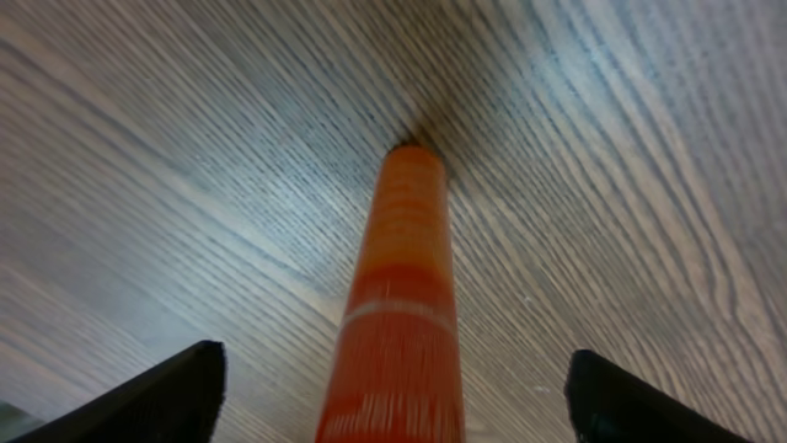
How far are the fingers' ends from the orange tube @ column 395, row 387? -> I estimate 1.1 inches.
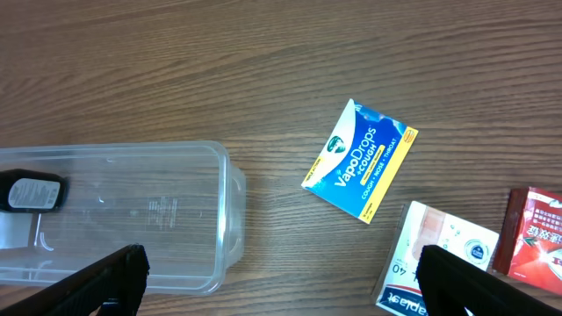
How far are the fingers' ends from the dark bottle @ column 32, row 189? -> I estimate 15.5 inches.
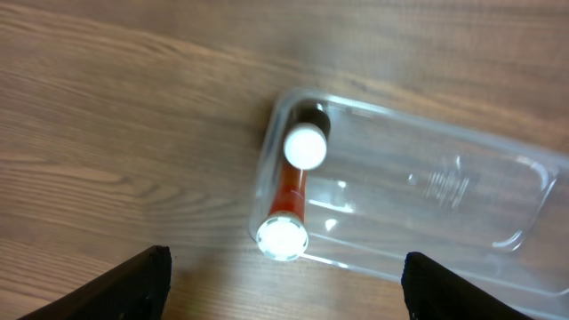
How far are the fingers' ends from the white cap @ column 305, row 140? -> I estimate 4.4 inches.
